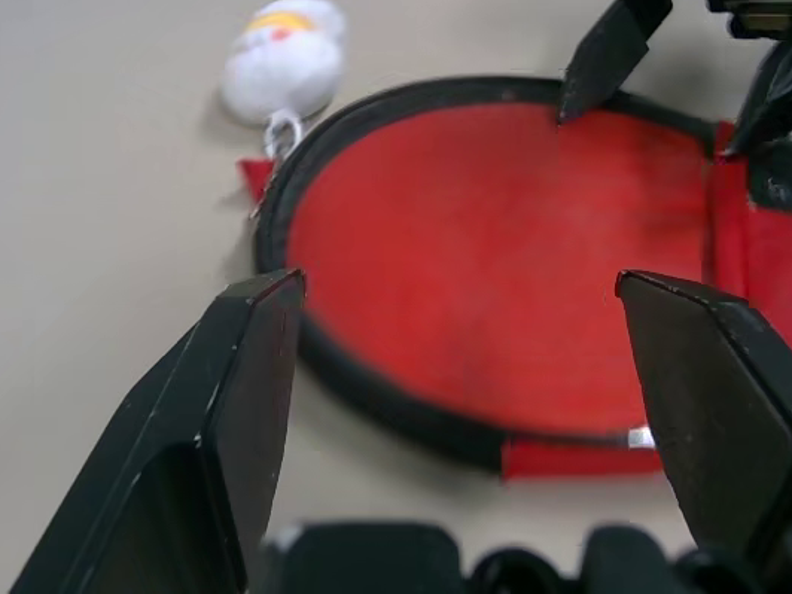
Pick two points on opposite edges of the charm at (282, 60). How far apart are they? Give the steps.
Physical size ≈ 5.2 cm
Edges: (227, 58), (344, 64)
Size in the image = sqrt((344 - 227)^2 + (64 - 58)^2) = 117 px
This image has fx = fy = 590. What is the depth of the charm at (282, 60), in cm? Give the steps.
Depth = focal length * physical size / size in the image = 590 * 5.2 / 117 = 26.2 cm
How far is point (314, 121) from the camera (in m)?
0.267
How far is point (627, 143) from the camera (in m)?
0.229
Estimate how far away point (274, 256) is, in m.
0.199
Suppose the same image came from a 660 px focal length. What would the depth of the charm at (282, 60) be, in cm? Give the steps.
Depth = focal length * physical size / size in the image = 660 * 5.2 / 117 = 29.3 cm
